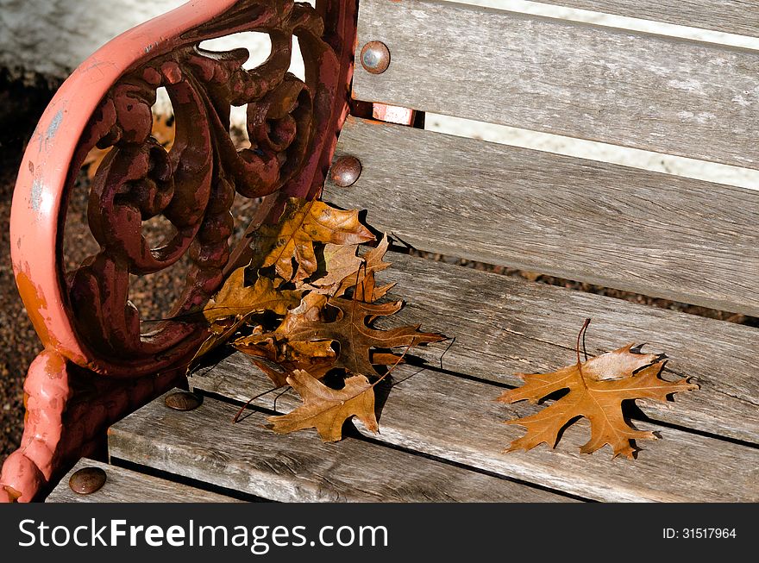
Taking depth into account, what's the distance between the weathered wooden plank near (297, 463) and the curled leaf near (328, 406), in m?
0.056 metres
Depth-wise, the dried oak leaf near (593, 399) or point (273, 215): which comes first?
the dried oak leaf near (593, 399)
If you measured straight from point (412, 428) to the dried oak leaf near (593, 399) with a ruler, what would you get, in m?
0.134 metres
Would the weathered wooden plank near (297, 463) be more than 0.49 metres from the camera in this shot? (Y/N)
Y
